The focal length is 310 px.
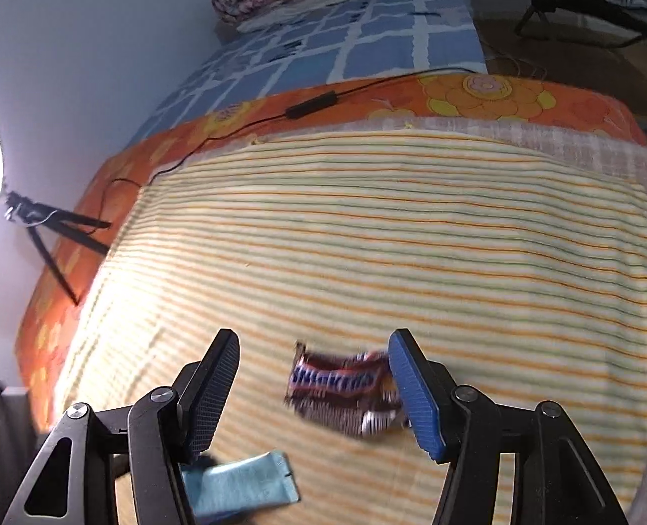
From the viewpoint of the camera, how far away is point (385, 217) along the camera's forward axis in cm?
21.9

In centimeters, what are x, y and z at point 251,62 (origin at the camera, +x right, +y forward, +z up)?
(-18.4, 66.3, 52.2)

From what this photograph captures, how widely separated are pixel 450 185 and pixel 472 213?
29 mm

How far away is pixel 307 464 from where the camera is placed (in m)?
0.16

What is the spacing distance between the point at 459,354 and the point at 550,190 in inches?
5.53

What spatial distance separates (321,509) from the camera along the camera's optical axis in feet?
0.45

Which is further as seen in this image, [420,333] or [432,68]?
[432,68]

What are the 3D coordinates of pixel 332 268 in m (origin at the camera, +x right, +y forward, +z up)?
(0.006, 0.215, -0.004)

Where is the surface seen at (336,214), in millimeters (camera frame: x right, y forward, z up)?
(10, 236, 37)

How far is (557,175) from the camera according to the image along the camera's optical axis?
18.0cm

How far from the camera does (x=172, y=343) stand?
0.24 metres

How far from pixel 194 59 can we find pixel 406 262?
48.79 inches

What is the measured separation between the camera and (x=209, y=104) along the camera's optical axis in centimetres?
60.3

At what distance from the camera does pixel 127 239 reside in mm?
358

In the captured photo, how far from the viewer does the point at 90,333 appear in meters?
0.30

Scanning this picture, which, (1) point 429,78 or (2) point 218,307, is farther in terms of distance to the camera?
(1) point 429,78

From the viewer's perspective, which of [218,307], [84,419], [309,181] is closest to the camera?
[84,419]

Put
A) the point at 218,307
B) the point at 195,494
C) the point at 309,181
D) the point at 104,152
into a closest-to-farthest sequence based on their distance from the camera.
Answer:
1. the point at 195,494
2. the point at 218,307
3. the point at 309,181
4. the point at 104,152

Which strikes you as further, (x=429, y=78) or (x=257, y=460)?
(x=429, y=78)

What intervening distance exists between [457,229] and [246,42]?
104.5cm

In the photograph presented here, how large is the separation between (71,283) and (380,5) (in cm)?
99.1

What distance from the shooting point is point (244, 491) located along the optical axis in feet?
0.50

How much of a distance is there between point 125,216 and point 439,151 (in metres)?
0.47
